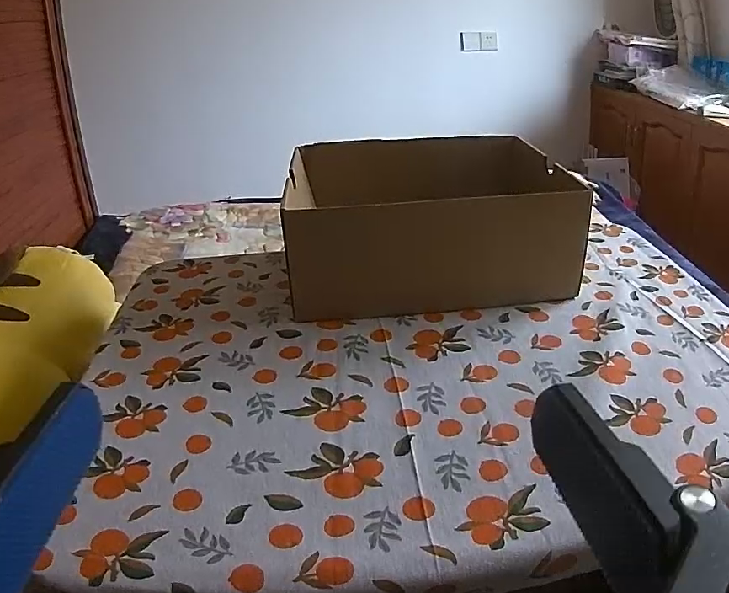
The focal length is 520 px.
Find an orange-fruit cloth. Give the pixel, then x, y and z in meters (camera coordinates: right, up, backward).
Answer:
[407,439], at (0.033, -0.107, -0.377)

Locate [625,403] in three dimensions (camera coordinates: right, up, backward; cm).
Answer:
(21.7, -9.3, -38.5)

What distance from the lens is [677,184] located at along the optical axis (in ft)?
5.633

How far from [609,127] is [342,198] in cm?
196.2

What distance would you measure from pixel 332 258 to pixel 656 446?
328 mm

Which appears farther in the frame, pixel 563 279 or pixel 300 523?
pixel 563 279

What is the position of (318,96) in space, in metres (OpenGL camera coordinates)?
(-0.190, 0.856, -2.105)

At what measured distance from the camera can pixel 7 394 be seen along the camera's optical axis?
530 millimetres

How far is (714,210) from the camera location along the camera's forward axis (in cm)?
152.3

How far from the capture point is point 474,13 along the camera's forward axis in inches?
78.49

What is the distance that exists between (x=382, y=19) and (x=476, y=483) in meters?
2.083

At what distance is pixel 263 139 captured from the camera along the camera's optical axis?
217.1cm

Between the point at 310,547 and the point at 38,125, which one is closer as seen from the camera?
the point at 310,547

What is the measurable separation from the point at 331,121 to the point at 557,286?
184.5 cm

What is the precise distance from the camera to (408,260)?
0.487m

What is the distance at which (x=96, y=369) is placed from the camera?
448mm

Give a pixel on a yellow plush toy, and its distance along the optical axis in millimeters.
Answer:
[2, 346], 562 millimeters

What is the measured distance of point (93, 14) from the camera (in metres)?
1.778

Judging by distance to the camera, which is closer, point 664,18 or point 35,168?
point 35,168
